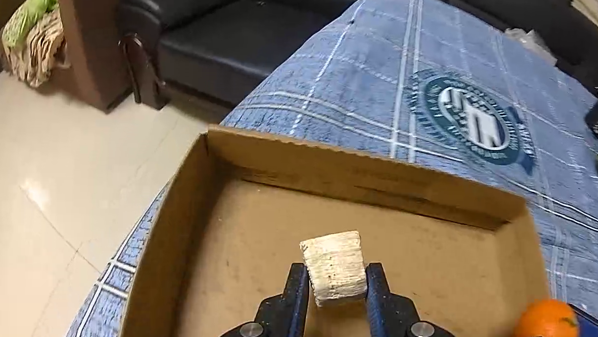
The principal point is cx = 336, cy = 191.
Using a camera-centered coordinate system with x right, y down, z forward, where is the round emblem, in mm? (135, -71, 269)
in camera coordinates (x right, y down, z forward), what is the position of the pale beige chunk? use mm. (-1, 28, 109)
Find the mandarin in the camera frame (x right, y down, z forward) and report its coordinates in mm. (94, 59, 101)
